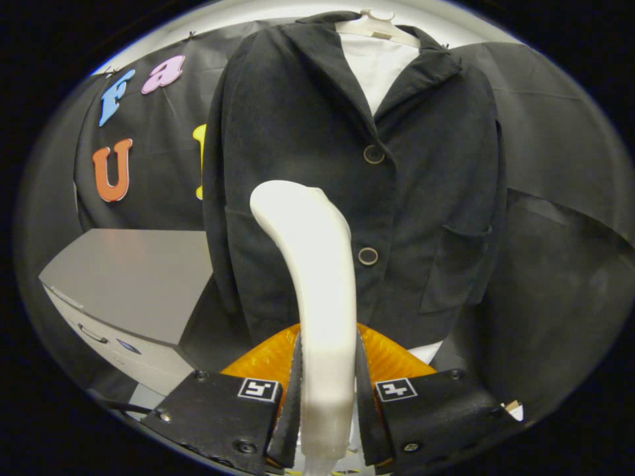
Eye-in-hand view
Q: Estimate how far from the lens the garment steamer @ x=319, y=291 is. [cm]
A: 11.2 centimetres
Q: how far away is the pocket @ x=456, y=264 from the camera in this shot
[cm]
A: 23.7 centimetres
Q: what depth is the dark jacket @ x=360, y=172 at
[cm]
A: 21.3 centimetres
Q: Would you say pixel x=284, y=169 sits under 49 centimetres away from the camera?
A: yes
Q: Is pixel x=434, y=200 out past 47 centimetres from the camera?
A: no
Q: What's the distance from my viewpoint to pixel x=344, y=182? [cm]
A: 21.6 centimetres
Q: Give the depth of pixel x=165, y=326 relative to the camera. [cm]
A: 19.4 centimetres
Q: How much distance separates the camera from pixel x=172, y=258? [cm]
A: 35.0 centimetres
